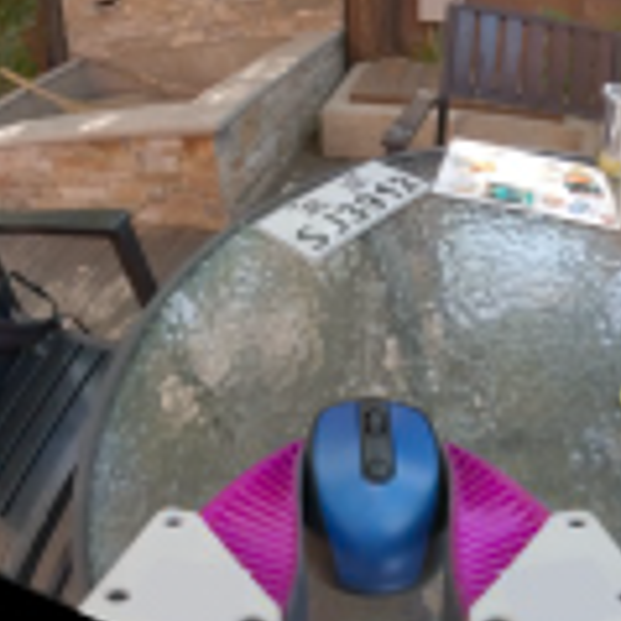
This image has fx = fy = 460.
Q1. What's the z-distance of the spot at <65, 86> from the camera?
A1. 316 centimeters.

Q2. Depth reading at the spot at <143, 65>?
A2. 320 centimeters.

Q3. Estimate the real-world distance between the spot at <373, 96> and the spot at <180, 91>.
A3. 197 centimeters.

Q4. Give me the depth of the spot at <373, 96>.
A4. 206 centimeters.

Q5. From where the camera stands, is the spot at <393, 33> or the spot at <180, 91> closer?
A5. The spot at <393, 33>.

